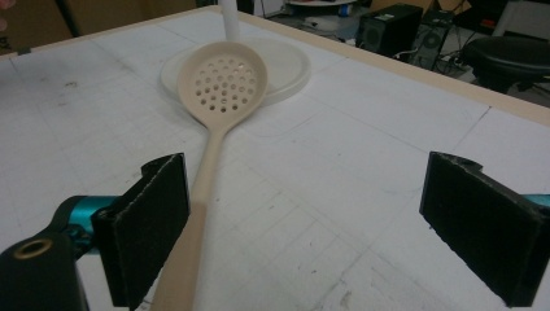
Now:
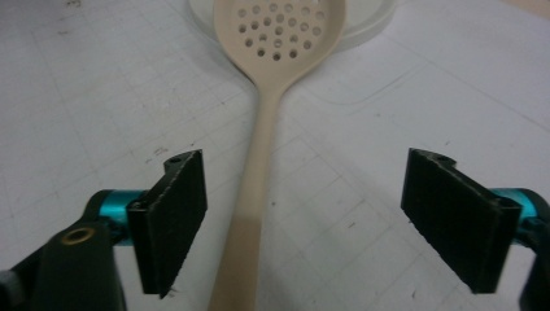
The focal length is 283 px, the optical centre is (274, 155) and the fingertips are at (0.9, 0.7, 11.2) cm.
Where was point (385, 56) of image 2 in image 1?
[301, 105]
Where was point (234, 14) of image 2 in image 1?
[192, 84]
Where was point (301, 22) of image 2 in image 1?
[239, 86]
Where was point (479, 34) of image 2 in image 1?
[365, 88]
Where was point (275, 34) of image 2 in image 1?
[222, 95]
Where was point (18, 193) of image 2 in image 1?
[25, 210]
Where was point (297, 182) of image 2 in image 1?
[235, 185]
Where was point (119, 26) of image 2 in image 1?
[107, 98]
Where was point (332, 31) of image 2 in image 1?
[260, 90]
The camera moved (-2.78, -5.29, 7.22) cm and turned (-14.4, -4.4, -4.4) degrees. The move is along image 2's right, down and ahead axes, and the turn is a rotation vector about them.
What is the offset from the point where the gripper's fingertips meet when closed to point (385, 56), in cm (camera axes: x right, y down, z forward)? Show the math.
In image 1: (301, 105)
Lens distortion: small
Without the rotation = (301, 105) rotated by (14.4, 4.4, 4.4) degrees = (333, 29)
Shift in x = 333 - 385 = -52 px
Pixels from centre = 333 - 274 = 59 px
Depth = (focal length * move right - pixels from centre * move ahead) / shift = (283 * (-2.78) - 59 * 7.22) / (-52) = (-786.74 - 425.98) / (-52) = -1212.72 / (-52) = 23.3 cm
Right of the camera = (x - centre x) * depth / focal length = (385 - 274) * 23.3 / 283 = 9.1 cm
Down from the camera = (y - centre y) * depth / focal length = (56 - 155) * 23.3 / 283 = -8.2 cm
Offset = (right, down, depth) - fingertips = (9.1, -8.2, 23.3) - (0.9, 0.7, 11.2) = (8.2, -8.9, 12.1) cm
Between the fingers? no
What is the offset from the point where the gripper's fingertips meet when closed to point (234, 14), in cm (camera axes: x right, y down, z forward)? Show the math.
In image 1: (192, 84)
Lens distortion: small
Without the rotation = (192, 84) rotated by (14.4, 4.4, 4.4) degrees = (217, -2)
Shift in x = 217 - 234 = -17 px
Pixels from centre = 217 - 274 = -57 px
Depth = (focal length * move right - pixels from centre * move ahead) / shift = (283 * (-2.78) - (-57) * 7.22) / (-17) = (-786.74 - (-411.54)) / (-17) = -375.2 / (-17) = 22.1 cm
Right of the camera = (x - centre x) * depth / focal length = (234 - 274) * 22.1 / 283 = -3.1 cm
Down from the camera = (y - centre y) * depth / focal length = (14 - 155) * 22.1 / 283 = -11.0 cm
Offset = (right, down, depth) - fingertips = (-3.1, -11.0, 22.1) - (0.9, 0.7, 11.2) = (-4.0, -11.7, 10.9) cm
Between the fingers? no
